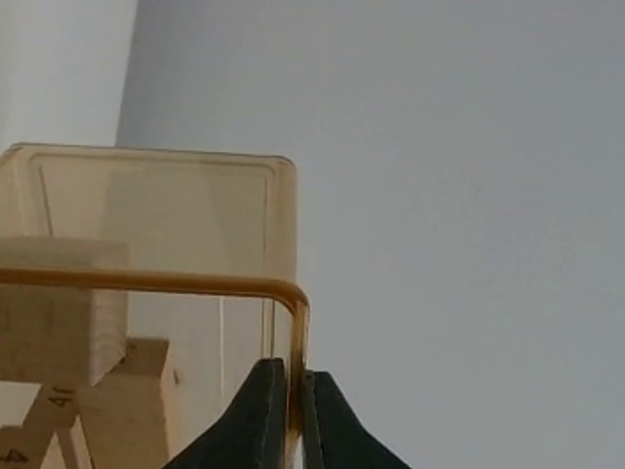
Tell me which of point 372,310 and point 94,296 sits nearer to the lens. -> Point 94,296, by the look of it.
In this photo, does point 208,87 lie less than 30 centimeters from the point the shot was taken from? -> nope
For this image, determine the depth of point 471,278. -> About 63.3 centimeters.
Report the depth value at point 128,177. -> It's roughly 18.6 centimeters from the lens.
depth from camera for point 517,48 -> The camera is 55.5 centimeters from point 517,48.
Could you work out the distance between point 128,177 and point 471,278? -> Close to 49.1 centimeters.
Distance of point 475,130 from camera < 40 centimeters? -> nope
